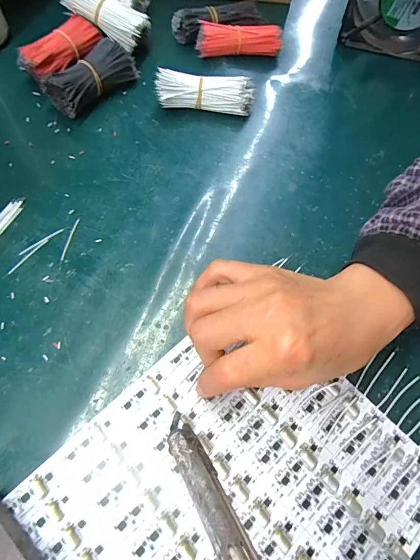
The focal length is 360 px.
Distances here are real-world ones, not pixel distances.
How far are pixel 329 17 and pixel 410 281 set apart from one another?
0.39 meters

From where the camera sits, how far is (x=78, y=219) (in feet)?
1.04

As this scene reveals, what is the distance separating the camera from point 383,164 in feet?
1.14

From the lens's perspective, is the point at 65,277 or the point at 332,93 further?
the point at 332,93

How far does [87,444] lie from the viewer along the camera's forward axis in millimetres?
240

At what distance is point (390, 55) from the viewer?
0.41m

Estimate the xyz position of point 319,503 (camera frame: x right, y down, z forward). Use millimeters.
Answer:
(70, 144, 229)

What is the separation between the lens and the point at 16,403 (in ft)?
0.82

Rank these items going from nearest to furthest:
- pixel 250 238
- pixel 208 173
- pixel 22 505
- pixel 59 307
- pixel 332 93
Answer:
pixel 22 505 < pixel 59 307 < pixel 250 238 < pixel 208 173 < pixel 332 93

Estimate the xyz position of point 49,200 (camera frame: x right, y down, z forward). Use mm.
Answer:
(-146, -72, 323)

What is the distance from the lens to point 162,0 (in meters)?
0.46

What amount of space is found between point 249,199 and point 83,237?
153 millimetres

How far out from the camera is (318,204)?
0.33m

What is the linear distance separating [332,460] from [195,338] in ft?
0.42

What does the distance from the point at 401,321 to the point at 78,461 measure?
0.750 ft

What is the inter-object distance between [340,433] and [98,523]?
0.17 meters

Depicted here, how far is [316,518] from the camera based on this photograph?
0.23m

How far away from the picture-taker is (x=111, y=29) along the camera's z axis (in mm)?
386

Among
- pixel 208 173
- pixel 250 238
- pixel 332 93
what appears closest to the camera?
pixel 250 238

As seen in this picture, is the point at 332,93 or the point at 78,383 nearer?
the point at 78,383

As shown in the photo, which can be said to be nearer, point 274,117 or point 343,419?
point 343,419

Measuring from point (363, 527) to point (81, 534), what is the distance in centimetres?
17.5

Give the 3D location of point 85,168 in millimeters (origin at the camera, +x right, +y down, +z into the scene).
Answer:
(-120, -107, 341)
